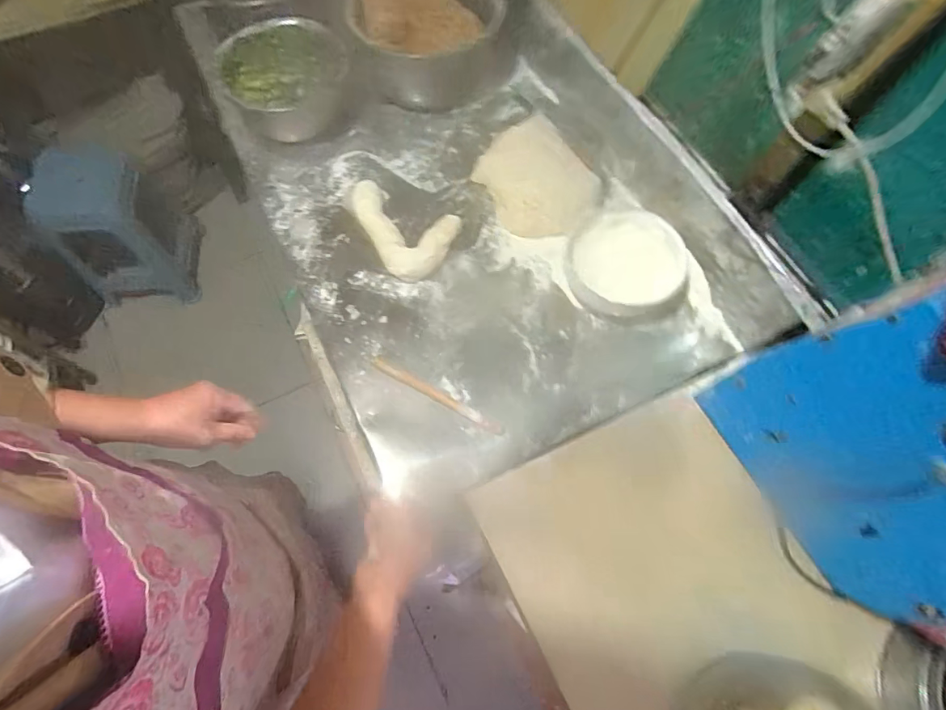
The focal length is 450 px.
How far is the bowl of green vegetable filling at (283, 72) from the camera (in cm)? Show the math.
Edges: (217, 76), (350, 76)
Real span: about 24.9 cm
Span in the image = 350 - 217 = 133 px
Depth = focal length * real span / span in the image = 450 * 24.9 / 133 = 84.2 cm
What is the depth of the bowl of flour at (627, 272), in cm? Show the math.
Edges: (564, 265), (690, 264)
Real span: about 20.6 cm
Span in the image = sqrt((690 - 564)^2 + (265 - 264)^2) = 126 px
Depth = focal length * real span / span in the image = 450 * 20.6 / 126 = 73.6 cm
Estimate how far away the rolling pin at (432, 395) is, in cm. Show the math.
Edges: (373, 359), (500, 432)
Real span: about 22.4 cm
Span in the image = sqrt((500 - 373)^2 + (432 - 359)^2) = 146 px
Depth = focal length * real span / span in the image = 450 * 22.4 / 146 = 69.0 cm
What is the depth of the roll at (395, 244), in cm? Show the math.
Edges: (346, 198), (454, 242)
Real span: about 20.0 cm
Span in the image = sqrt((454 - 346)^2 + (242 - 198)^2) = 117 px
Depth = focal length * real span / span in the image = 450 * 20.0 / 117 = 76.9 cm
